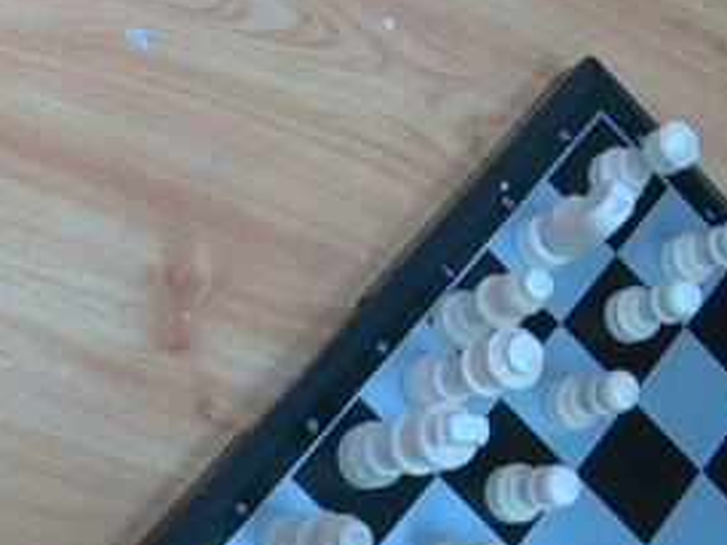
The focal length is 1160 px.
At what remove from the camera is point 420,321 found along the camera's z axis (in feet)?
1.124

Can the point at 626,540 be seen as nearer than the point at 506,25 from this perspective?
Yes

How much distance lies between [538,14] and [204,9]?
0.381 ft

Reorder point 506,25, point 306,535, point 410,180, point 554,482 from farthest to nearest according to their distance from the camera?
point 506,25, point 410,180, point 554,482, point 306,535

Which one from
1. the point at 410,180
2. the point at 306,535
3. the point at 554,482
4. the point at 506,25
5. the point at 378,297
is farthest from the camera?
the point at 506,25

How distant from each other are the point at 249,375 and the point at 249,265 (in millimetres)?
33

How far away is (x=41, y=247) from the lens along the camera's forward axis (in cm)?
31.4

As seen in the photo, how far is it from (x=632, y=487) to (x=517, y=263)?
7.4 cm

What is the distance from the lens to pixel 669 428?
0.371 m

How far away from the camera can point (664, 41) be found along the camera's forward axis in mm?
432

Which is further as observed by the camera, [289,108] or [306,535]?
[289,108]

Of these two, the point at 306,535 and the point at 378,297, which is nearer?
the point at 306,535

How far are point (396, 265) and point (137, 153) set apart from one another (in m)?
0.083

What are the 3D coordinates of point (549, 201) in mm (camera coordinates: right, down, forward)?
(53, -20, 373)

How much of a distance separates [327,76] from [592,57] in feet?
0.280

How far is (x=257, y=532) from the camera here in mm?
304

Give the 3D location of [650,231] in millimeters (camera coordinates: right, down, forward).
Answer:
(85, -11, 387)

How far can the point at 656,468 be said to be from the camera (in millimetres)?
365

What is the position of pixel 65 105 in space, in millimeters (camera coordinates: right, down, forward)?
(-85, -48, 329)

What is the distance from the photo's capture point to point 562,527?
34.5 cm

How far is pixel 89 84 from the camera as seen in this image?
0.334 metres

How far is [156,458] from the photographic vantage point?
0.313 meters

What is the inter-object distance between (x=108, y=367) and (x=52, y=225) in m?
0.043
